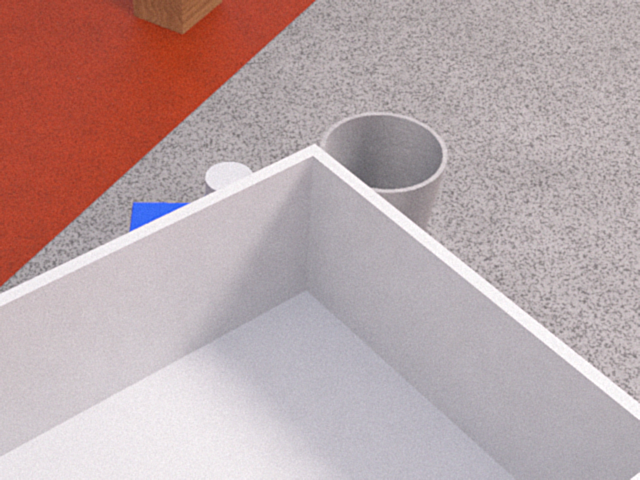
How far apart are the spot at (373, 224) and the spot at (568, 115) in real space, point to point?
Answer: 0.324 m
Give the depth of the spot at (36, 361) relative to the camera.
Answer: 0.748 m
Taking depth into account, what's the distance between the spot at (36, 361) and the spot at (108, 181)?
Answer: 1.209 m
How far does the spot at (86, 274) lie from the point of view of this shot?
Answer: 0.734 m
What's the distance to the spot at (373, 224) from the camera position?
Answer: 0.786 m
